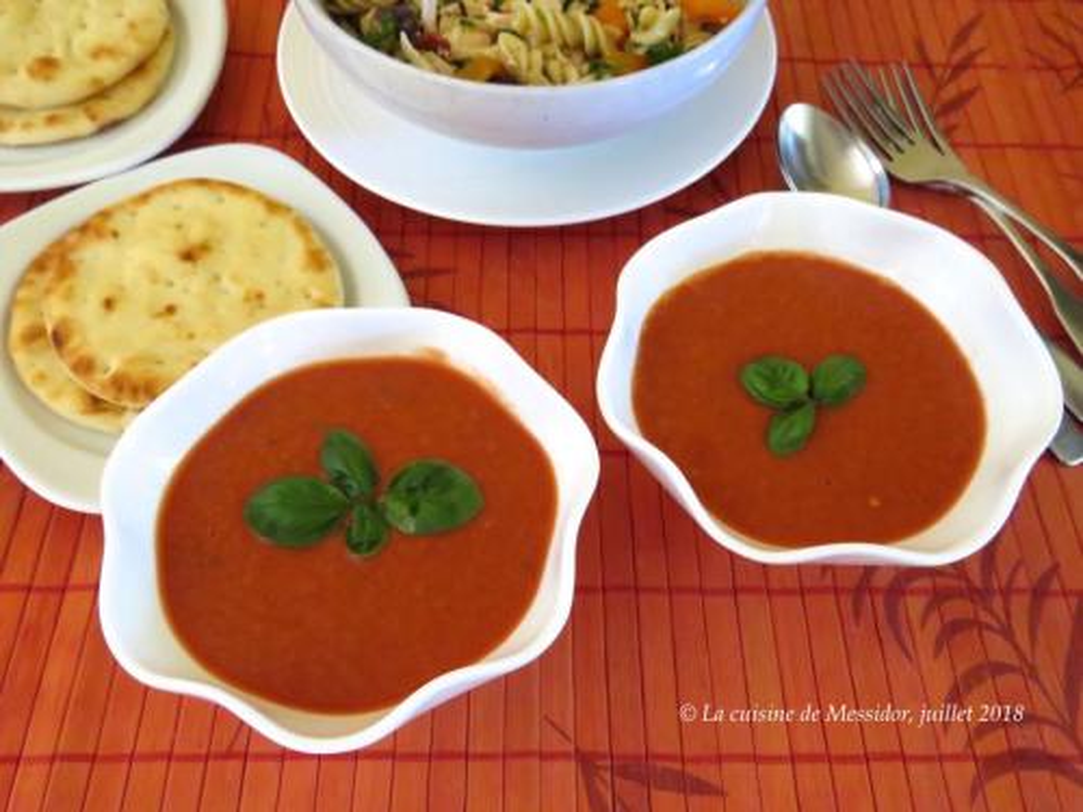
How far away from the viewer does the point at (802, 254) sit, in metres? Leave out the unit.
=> 0.531
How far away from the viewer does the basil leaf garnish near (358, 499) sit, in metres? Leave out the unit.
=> 0.460
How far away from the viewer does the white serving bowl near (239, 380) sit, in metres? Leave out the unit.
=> 0.482
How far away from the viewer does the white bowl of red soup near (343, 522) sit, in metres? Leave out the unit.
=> 0.459
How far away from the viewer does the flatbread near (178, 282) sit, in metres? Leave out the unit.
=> 0.549
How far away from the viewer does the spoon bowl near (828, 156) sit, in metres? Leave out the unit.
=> 0.621
